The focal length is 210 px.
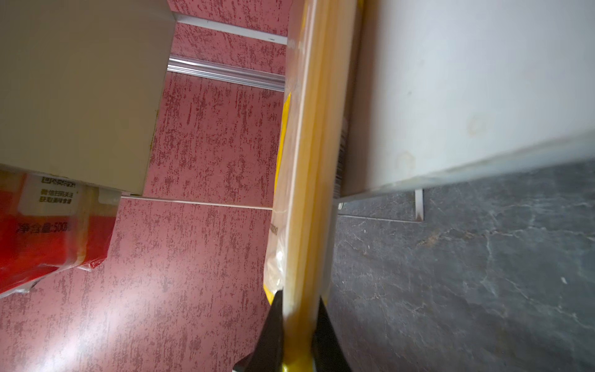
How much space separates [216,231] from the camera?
0.64 meters

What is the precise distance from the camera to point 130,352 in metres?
0.59

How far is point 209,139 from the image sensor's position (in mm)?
649

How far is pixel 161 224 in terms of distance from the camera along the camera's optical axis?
0.61 metres

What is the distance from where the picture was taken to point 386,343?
1.008 feet

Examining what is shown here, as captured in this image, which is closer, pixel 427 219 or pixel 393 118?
pixel 393 118

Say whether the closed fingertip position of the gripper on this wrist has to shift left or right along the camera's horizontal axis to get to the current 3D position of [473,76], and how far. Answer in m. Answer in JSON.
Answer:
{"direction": "right", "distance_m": 0.036}

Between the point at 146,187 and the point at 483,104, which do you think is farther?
the point at 146,187

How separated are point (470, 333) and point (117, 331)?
0.81m

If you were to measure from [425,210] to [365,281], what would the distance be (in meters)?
0.19

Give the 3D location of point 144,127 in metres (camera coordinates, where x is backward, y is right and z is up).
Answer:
(-0.210, -0.150, 0.052)

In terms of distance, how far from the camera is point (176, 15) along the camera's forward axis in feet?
0.83

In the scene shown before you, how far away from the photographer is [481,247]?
0.19 metres

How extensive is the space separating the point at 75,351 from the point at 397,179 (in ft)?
2.99

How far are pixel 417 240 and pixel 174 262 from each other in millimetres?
638

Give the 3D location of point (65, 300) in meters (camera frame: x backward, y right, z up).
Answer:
(-0.568, -0.622, -0.300)

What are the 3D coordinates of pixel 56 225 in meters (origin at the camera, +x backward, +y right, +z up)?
(-0.136, -0.155, -0.026)

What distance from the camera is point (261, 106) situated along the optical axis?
679 millimetres

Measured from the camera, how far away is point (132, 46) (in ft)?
0.60

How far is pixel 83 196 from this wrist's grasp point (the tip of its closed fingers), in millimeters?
173

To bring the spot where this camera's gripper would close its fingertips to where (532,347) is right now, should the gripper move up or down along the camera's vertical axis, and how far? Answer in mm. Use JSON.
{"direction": "down", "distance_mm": 61}

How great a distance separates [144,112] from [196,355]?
693mm

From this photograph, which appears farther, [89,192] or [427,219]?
[427,219]

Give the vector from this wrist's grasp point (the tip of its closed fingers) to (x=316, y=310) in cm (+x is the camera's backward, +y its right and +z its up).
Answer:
(2.6, 0.7, 1.1)

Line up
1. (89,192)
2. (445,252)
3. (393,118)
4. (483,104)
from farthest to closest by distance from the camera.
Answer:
(445,252) > (89,192) > (393,118) > (483,104)

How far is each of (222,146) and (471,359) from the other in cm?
65.5

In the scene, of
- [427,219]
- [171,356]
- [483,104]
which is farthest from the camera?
[171,356]
